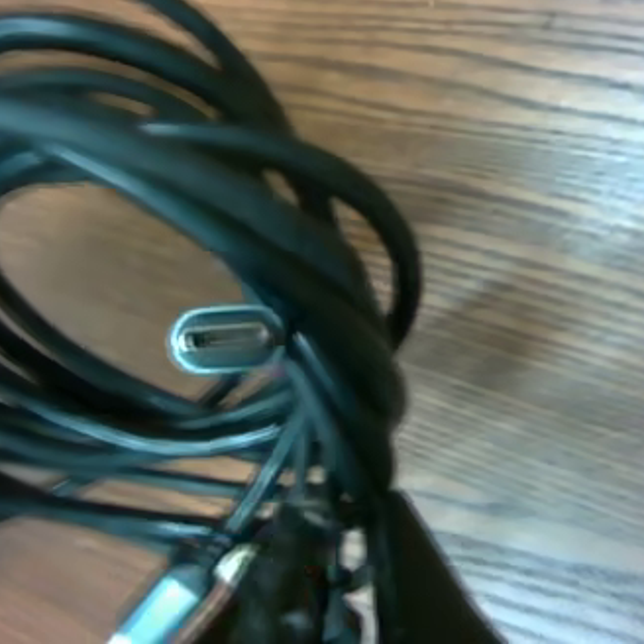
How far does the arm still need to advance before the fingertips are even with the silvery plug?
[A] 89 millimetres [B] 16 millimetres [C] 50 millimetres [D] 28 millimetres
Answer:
[B]
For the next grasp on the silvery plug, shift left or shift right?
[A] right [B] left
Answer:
[B]
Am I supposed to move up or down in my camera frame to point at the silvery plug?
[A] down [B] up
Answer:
[B]
